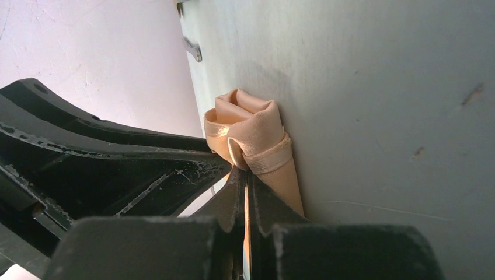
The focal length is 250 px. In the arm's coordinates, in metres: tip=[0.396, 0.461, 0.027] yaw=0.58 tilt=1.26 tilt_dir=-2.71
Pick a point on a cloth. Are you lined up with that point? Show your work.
Cloth: at (248, 137)
Spot straight below the gripper: (246, 168)
Gap right in the image ~ 0.021 m
Gap up in the image ~ 0.045 m
Image right, in the arm's axes = (cos(yaw), sin(yaw)) = (cos(0.58), sin(0.58)) = (0.836, 0.548)
Image up, in the arm's axes = (-sin(yaw), cos(yaw)) = (-0.548, 0.836)
Move = gap right * image right + gap up * image up = 0.021 * (0.836, 0.548) + 0.045 * (-0.548, 0.836) = (-0.007, 0.049) m
Target = tip + move = (0.396, 0.461) + (-0.007, 0.049) = (0.389, 0.510) m
Length of the move = sqrt((-0.007)**2 + 0.049**2) = 0.049 m
Lined up (within 0.02 m)? 0.049 >= 0.02, so no
